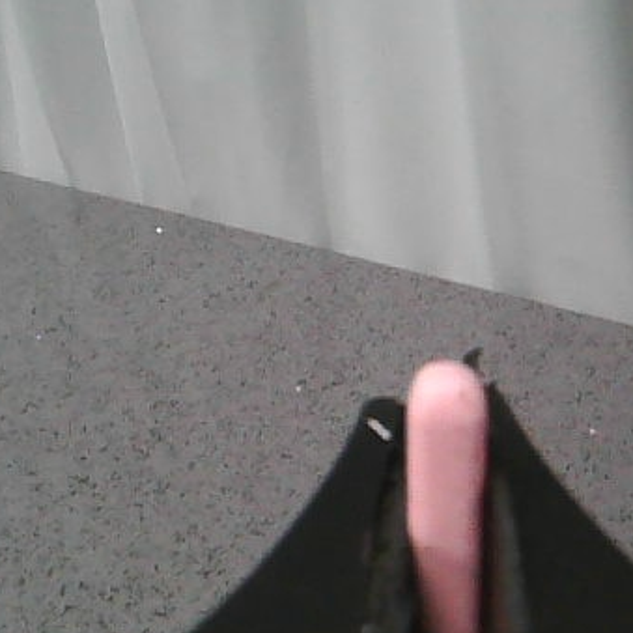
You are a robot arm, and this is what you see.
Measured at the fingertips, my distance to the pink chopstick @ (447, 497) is 29 millimetres.
